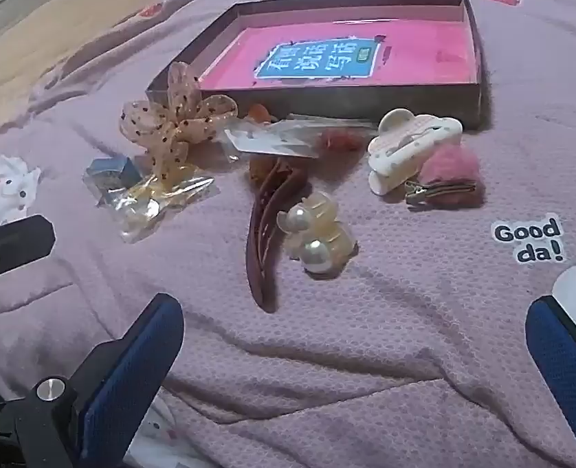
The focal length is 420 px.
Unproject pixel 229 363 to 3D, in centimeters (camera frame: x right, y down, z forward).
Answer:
(-3.5, 7.4, 23.5)

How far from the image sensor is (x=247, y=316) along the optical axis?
0.24 m

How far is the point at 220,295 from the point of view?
0.845ft

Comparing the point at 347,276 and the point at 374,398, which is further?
the point at 347,276

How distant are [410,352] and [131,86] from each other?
44.1cm

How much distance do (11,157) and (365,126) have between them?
0.43 m

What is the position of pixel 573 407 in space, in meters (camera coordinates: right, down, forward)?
(0.063, 0.043, 0.075)

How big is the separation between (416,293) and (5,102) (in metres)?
0.75

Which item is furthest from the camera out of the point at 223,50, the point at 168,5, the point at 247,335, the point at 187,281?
the point at 168,5

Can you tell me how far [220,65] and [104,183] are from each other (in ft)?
0.70

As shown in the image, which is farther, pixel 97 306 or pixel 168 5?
pixel 168 5

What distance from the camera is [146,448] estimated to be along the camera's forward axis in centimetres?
26.7

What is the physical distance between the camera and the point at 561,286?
20.6cm

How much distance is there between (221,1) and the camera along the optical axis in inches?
23.96

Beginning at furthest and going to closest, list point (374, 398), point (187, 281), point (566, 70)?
point (566, 70) > point (187, 281) > point (374, 398)

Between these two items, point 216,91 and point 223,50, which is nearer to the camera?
point 216,91

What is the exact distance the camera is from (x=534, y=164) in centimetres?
26.3

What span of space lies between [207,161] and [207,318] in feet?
0.48

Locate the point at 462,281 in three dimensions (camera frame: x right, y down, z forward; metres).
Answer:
(0.097, 0.029, 0.224)

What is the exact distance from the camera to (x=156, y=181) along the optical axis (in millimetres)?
326

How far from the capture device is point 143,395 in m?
0.09

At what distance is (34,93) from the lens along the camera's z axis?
1.789 feet

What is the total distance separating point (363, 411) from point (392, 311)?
58mm
